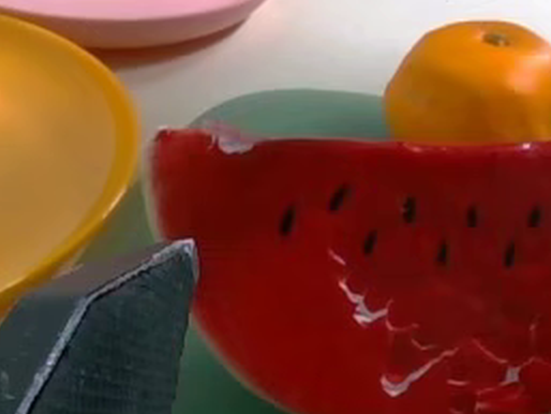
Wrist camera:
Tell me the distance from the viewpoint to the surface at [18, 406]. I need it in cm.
6.6 centimeters
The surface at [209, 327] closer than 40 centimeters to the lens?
yes
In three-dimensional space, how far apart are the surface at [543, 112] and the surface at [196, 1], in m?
0.206 meters
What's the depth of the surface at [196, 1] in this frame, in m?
0.438 meters
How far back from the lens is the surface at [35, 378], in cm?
6.8 centimeters
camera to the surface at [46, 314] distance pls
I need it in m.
0.076 meters
